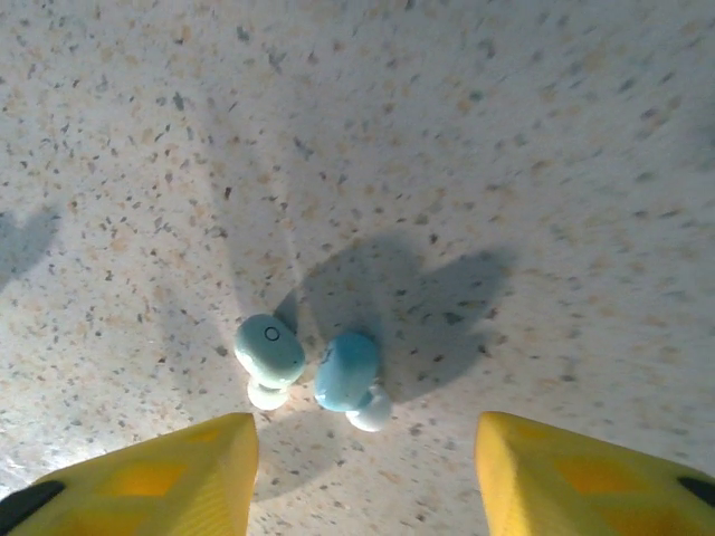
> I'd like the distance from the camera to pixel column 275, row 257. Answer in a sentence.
The camera sees pixel column 275, row 257 at a depth of 0.124 m.
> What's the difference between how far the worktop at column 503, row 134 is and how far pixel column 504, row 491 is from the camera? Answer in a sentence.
The difference in camera distance, the worktop at column 503, row 134 minus pixel column 504, row 491, is 0.027 m.
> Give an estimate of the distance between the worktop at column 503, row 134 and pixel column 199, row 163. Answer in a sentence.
Going straight from the worktop at column 503, row 134 to pixel column 199, row 163 covers 0.083 m.
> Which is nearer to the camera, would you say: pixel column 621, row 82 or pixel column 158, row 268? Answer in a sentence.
Comparing pixel column 621, row 82 with pixel column 158, row 268, the nearer to the camera is pixel column 621, row 82.
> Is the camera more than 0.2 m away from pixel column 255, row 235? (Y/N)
N
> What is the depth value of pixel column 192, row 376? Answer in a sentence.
The estimated depth of pixel column 192, row 376 from the camera is 0.139 m.
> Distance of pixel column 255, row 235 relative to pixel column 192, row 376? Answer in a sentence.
The Euclidean distance from pixel column 192, row 376 to pixel column 255, row 235 measures 0.052 m.
